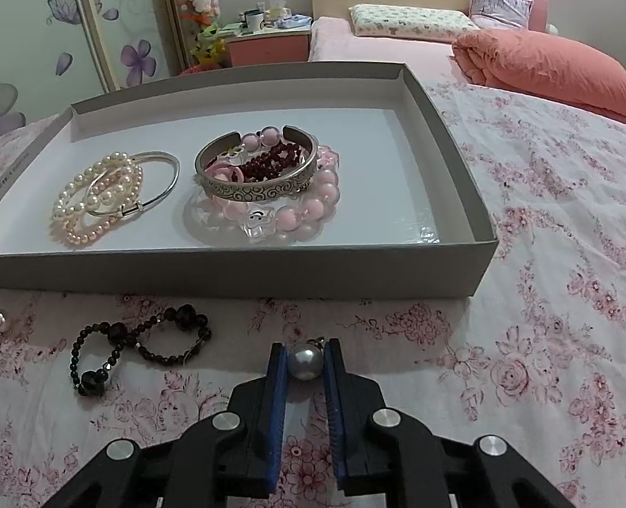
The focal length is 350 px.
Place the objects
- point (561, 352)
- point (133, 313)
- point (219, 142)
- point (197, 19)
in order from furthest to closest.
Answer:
1. point (197, 19)
2. point (219, 142)
3. point (133, 313)
4. point (561, 352)

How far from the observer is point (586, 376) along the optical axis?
10.9 cm

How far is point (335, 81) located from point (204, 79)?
0.11 m

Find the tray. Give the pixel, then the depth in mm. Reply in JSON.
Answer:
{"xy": [217, 284], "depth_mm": 137}

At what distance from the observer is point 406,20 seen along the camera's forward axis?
1368 mm

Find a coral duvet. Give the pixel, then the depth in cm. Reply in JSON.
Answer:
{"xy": [549, 64], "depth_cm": 77.4}

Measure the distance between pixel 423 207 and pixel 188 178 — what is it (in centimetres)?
14.2

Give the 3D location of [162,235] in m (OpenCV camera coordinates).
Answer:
(-0.081, -0.010, 0.175)

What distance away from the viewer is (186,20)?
1629 millimetres

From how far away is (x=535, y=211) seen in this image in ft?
0.58

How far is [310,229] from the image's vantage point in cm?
17.0

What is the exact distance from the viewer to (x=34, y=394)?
0.376 ft

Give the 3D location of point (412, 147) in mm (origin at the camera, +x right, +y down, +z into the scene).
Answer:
(66, -71, 217)

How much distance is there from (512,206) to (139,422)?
0.22 metres

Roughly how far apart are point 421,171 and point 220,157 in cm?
12.0

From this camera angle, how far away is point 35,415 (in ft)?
0.35

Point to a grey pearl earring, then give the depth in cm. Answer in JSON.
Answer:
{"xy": [305, 363], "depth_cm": 11.9}

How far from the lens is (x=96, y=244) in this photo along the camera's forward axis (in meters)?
0.17

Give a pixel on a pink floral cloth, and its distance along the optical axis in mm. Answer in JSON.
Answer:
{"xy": [588, 352], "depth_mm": 116}

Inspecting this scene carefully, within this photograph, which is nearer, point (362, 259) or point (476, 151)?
point (362, 259)

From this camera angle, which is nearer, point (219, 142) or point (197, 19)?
point (219, 142)
